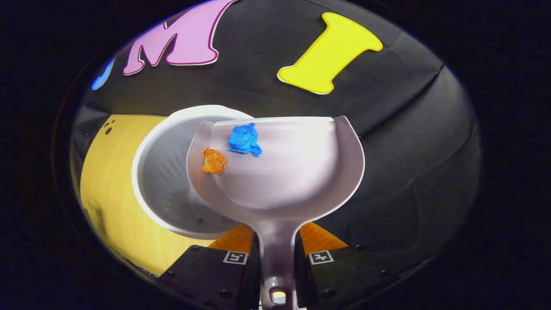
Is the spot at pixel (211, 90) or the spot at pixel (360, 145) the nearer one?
spot at pixel (360, 145)

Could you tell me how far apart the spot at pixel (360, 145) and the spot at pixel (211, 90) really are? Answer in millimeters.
383

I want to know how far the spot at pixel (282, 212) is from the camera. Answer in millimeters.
132

